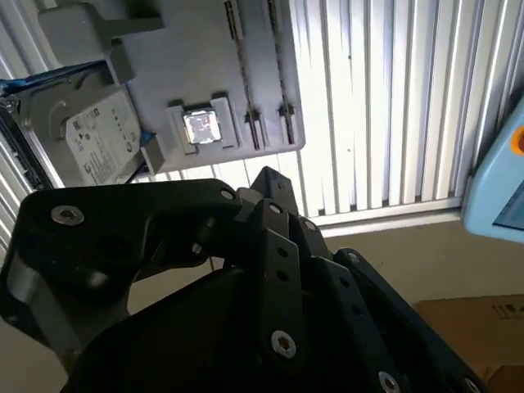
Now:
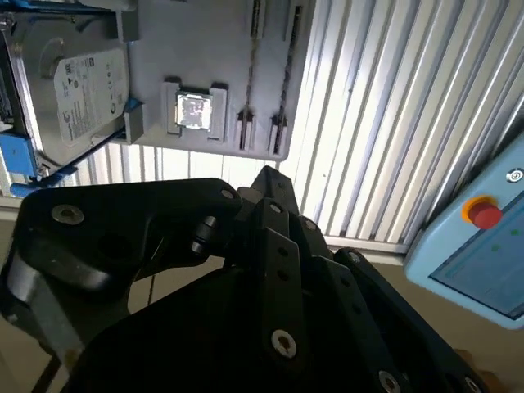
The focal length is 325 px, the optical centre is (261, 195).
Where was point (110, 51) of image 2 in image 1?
[111, 97]
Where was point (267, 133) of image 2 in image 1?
[278, 126]
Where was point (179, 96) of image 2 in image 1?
[185, 116]
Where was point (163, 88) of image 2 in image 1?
[168, 113]
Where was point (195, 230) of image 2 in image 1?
on the gripper
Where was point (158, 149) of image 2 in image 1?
[183, 171]
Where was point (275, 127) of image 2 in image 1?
[283, 118]
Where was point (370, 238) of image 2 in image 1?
[416, 200]
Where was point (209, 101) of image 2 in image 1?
[213, 112]
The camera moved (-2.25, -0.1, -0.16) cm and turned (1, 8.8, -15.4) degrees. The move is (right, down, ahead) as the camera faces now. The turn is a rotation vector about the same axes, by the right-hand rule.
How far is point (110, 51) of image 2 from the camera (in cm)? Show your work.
Same point in image 1: (111, 97)
Lens distortion: small
Without the rotation = (111, 97) rotated by (-1, -8.8, 15.4) degrees = (82, 50)
Shift in x = 82 - 110 = -28 px
Pixels from centre = 82 - 261 = -179 px
Depth = (focal length * move right - pixels from centre * move ahead) / shift = (325 * (-2.25) - (-179) * (-0.16)) / (-28) = (-731.25 - 28.64) / (-28) = -759.89 / (-28) = 27.1 cm
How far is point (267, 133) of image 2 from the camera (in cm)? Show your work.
Same point in image 1: (278, 126)
Lens distortion: small
Without the rotation = (278, 126) rotated by (-1, -8.8, 15.4) degrees = (246, 132)
Shift in x = 246 - 267 = -21 px
Pixels from centre = 246 - 261 = -15 px
Depth = (focal length * move right - pixels from centre * move ahead) / shift = (325 * (-2.25) - (-15) * (-0.16)) / (-21) = (-731.25 - 2.4) / (-21) = -733.65 / (-21) = 34.9 cm
